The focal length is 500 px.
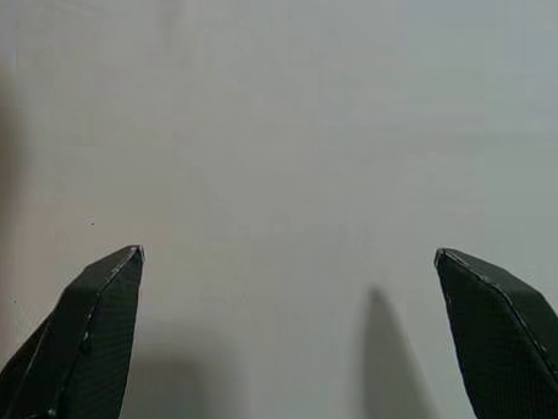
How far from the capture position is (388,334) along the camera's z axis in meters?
0.130

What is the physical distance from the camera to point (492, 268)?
96 millimetres

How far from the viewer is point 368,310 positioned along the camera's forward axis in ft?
0.434

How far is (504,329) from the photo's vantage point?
8.3cm

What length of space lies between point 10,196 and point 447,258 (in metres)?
0.118

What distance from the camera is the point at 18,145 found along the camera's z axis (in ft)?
0.472

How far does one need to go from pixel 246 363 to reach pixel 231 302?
0.052 feet

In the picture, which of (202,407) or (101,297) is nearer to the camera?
(101,297)

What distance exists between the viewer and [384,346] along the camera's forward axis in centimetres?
13.0

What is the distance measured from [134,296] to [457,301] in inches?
2.57

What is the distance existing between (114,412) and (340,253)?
7.4cm

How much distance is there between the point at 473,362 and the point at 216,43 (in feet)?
0.403

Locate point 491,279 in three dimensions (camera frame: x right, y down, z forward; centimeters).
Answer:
(3.8, 1.2, 9.1)

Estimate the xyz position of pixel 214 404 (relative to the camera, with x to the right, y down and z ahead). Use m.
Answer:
(-0.016, 0.049, 0.123)

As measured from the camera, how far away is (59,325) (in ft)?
0.244

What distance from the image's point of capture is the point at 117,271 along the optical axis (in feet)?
0.295

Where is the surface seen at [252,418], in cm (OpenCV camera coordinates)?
(-0.7, 5.2, 12.3)

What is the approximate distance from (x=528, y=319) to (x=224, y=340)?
0.073m

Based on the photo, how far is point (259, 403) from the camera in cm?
12.4
